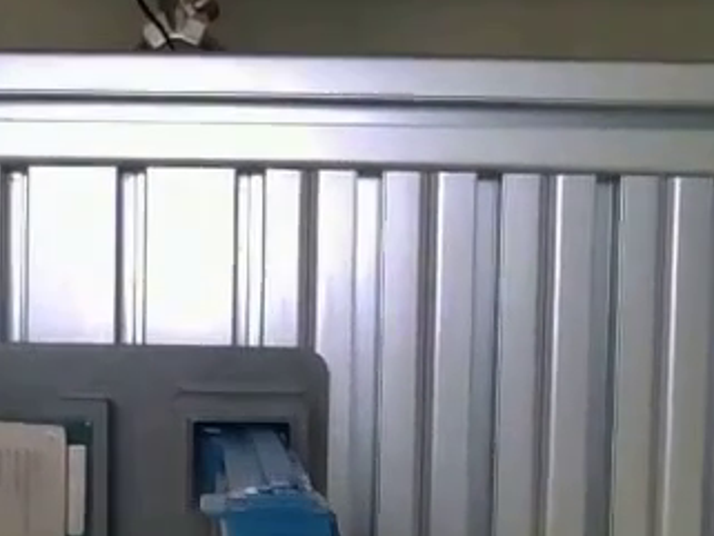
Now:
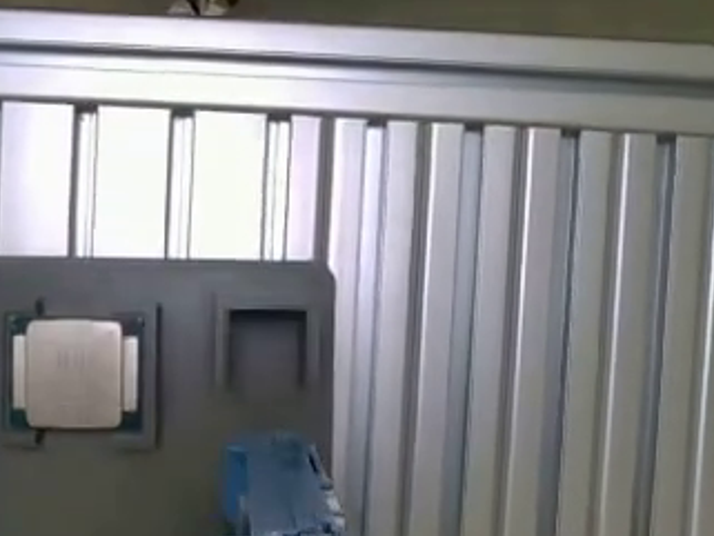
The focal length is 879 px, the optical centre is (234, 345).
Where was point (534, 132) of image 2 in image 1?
[564, 179]
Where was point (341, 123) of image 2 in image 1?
[325, 175]
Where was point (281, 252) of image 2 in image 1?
[258, 332]
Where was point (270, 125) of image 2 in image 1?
[239, 180]
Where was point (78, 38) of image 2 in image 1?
[3, 80]
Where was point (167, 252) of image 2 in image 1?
[120, 336]
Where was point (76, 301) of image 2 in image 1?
[9, 399]
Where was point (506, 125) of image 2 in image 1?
[527, 172]
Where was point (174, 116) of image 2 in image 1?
[122, 173]
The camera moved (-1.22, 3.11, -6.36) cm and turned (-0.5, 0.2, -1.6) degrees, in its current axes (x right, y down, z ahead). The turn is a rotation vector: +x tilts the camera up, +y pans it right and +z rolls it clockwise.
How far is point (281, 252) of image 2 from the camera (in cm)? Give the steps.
Same point in image 1: (258, 332)
Lens distortion: small
Without the rotation = (258, 332) rotated by (0.5, -0.2, 1.6) degrees = (255, 325)
Shift in y = 325 - 252 = 73 px
Pixels from centre = 325 - 345 = -20 px
Depth = (focal length * move down - pixels from centre * move ahead) / shift = (879 * 3.11 - (-20) * (-6.36)) / 73 = (2733.69 - 127.2) / 73 = 2606.49 / 73 = 35.7 cm
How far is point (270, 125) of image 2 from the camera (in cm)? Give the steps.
Same point in image 1: (239, 180)
Lens distortion: small
Without the rotation = (239, 180) rotated by (0.5, -0.2, 1.6) degrees = (241, 172)
Shift in y = 172 - 125 = 47 px
Pixels from centre = 172 - 345 = -173 px
Depth = (focal length * move down - pixels from centre * move ahead) / shift = (879 * 3.11 - (-173) * (-6.36)) / 47 = (2733.69 - 1100.28) / 47 = 1633.41 / 47 = 34.8 cm
